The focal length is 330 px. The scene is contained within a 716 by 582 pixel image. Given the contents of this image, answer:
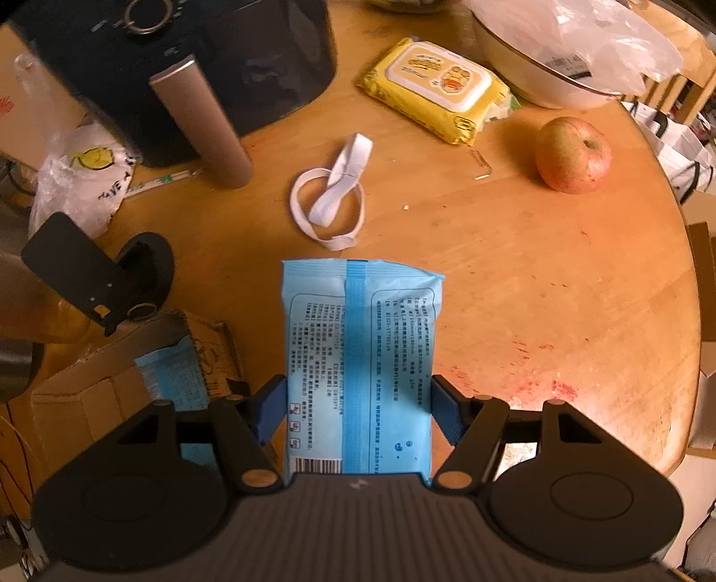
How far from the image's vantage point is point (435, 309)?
0.14 m

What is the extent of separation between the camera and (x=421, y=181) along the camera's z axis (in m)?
0.28

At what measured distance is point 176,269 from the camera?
0.28 m

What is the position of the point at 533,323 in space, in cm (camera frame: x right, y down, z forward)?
(15.1, 1.8, 25.3)

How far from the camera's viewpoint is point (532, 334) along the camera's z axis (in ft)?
0.82

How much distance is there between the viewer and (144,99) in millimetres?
192

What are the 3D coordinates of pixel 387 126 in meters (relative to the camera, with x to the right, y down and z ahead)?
(0.032, -0.170, 0.292)

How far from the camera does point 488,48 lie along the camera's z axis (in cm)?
24.1

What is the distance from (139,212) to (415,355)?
1.081 ft

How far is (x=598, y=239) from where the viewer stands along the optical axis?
260mm

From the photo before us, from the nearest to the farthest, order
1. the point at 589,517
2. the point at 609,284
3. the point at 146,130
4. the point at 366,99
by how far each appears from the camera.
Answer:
the point at 589,517
the point at 146,130
the point at 609,284
the point at 366,99

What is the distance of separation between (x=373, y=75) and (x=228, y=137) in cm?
16.6

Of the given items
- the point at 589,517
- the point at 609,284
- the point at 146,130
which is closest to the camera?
the point at 589,517

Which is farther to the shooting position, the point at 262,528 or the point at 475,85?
the point at 475,85

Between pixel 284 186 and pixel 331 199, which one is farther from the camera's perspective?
pixel 284 186

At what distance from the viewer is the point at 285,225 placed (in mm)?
281

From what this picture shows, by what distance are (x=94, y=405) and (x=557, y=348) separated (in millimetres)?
458

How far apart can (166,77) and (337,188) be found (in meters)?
0.16

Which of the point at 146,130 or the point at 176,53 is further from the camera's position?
the point at 146,130

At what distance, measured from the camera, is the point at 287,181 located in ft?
0.95

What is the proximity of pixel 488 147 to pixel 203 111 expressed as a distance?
0.26 metres

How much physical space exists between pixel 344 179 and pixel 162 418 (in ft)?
0.76

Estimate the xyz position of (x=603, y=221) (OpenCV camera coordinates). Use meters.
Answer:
(0.253, -0.081, 0.262)
